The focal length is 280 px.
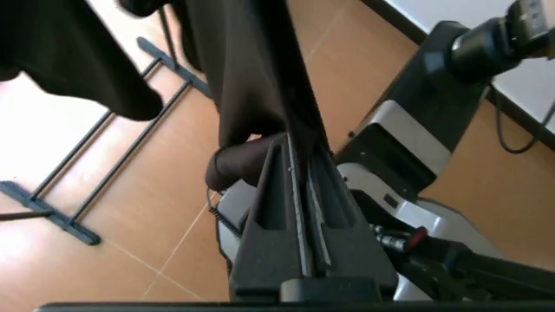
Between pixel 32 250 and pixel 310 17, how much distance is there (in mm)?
1604

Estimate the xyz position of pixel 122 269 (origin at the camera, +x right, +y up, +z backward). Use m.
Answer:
(-0.600, -0.449, -1.107)

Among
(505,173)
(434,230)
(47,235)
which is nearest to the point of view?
(434,230)

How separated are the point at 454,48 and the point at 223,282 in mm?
1108

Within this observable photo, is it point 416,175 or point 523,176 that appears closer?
point 416,175

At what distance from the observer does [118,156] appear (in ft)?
3.863

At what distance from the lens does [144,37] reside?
50.03 inches

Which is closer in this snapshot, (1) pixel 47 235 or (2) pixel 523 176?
(1) pixel 47 235

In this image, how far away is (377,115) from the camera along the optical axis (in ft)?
1.464

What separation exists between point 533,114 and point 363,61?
3.211 feet

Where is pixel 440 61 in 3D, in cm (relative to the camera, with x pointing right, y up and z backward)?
(28.0, 16.1, -47.3)

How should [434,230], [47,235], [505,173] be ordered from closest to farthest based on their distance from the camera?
[434,230] → [47,235] → [505,173]

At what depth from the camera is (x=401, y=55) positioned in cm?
153.3

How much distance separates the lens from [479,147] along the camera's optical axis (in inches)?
60.20

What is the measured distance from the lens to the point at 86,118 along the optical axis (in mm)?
1185

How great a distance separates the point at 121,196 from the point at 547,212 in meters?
2.118

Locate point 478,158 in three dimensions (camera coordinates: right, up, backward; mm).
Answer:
(1098, -10, -1513)

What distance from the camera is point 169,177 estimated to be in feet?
3.964

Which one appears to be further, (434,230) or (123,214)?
(123,214)

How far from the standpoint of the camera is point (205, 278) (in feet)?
3.770

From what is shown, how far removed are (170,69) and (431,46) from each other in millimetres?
1105

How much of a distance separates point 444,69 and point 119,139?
1189 mm

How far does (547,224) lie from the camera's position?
148.0 cm
